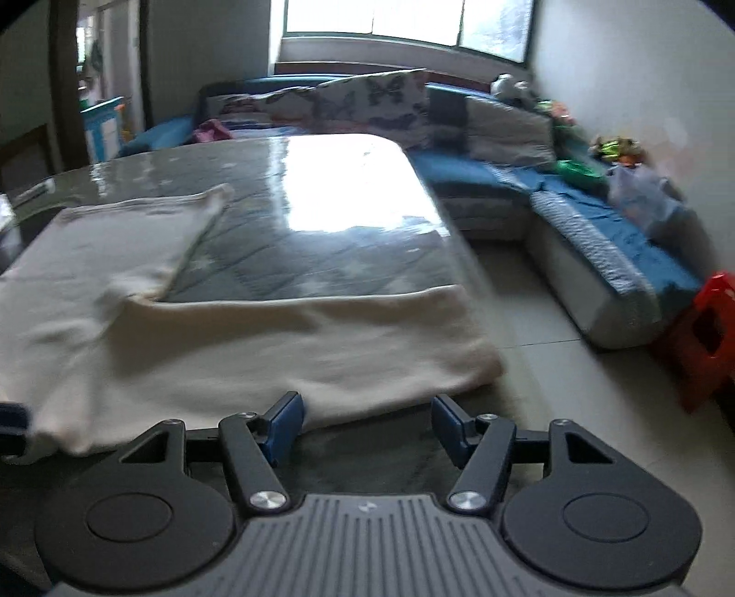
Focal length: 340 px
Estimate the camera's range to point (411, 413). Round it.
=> 18cm.
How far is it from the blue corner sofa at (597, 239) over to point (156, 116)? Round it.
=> 247cm.
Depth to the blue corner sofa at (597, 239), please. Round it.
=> 111cm.
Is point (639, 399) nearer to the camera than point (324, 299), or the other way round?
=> Point (324, 299).
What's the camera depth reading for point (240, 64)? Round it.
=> 148cm.
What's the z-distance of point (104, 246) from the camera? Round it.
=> 27cm.
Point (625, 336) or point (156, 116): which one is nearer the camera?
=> Point (625, 336).
